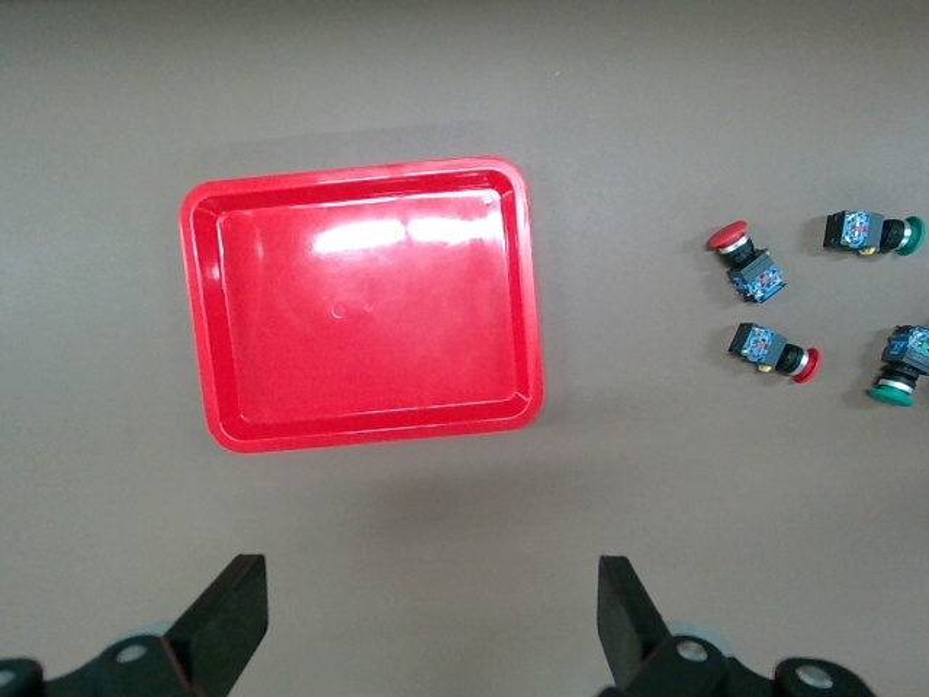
<question>How far across, left or right, is the red tray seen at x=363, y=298 from the jaws?</question>
<answer>9.7 cm left</answer>
<question>To get the red tray straight ahead of the gripper, up or down in its camera view?</question>
<answer>up</answer>
<question>Advance the TCP 20 cm along its approach direction: would it remain short of the red tray?</question>
<answer>yes</answer>
